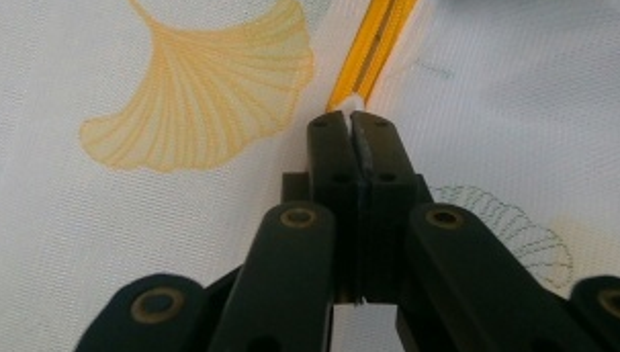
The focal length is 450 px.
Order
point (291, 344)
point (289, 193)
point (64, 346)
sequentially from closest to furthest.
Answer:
point (291, 344)
point (289, 193)
point (64, 346)

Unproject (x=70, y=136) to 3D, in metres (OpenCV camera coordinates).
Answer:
(-0.055, -0.009, 0.102)

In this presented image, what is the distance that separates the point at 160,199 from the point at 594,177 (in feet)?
0.365

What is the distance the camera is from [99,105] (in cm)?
10.3

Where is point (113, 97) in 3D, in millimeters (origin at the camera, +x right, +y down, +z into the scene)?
(-46, -18, 104)

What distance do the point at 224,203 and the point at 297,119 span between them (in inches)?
1.05

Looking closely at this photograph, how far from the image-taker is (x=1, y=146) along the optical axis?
101 millimetres

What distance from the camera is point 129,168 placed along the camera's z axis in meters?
0.103

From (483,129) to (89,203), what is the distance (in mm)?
98

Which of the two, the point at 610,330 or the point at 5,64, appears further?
the point at 5,64

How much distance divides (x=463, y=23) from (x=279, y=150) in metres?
0.060

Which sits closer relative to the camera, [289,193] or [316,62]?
[289,193]

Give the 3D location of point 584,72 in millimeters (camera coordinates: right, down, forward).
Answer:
(75, -28, 118)

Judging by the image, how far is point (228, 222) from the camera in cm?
10.4

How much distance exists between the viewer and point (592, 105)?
0.388 feet

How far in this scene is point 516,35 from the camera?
0.387ft

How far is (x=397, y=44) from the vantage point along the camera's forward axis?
0.113 metres

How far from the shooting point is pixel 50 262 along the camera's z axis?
0.326 ft

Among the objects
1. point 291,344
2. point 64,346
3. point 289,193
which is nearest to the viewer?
point 291,344

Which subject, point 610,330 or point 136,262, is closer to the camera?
point 610,330

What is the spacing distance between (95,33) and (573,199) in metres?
0.127

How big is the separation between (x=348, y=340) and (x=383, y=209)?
5.0 centimetres

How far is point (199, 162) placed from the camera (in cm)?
10.5
